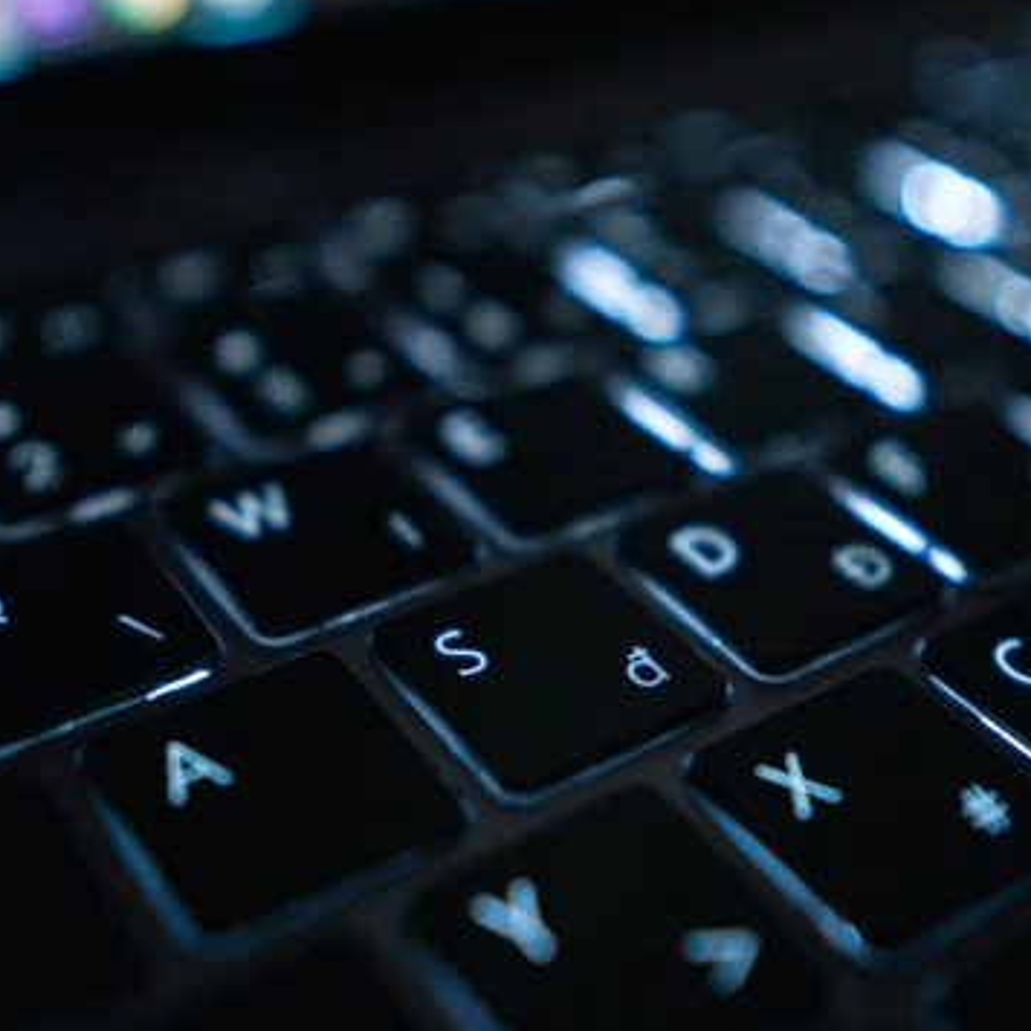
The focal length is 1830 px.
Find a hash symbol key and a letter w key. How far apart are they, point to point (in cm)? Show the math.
Hash symbol key: at (881, 812), depth ~ 8.8 cm
Letter w key: at (320, 540), depth ~ 10.3 cm
Gap across the image ~ 3.2 cm
Depth gap = 10.3 - 8.8 = 1.5 cm
Distance = sqrt(gap across the image**2 + depth gap**2) = sqrt(3.2**2 + 1.5**2) = 3.5 cm
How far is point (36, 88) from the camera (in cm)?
14.1
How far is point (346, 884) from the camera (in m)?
0.083
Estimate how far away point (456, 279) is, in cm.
13.1
